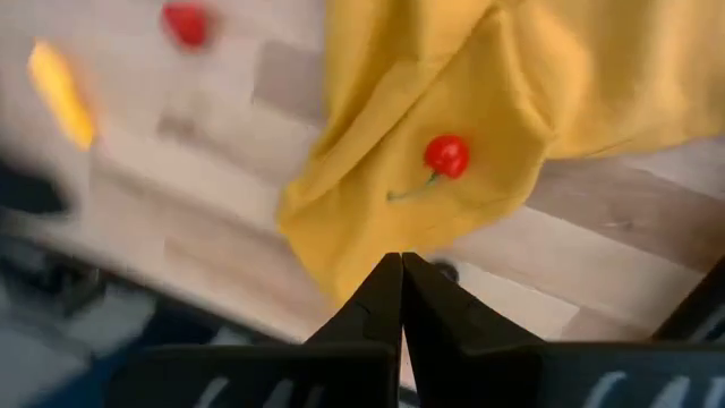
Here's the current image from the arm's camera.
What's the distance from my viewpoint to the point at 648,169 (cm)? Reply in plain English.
It's about 21cm away.
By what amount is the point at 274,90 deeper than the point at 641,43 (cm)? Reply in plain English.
Around 5cm, I think.
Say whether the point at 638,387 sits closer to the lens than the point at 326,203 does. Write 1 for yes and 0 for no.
1
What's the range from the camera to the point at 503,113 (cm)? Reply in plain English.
It's about 19cm away.
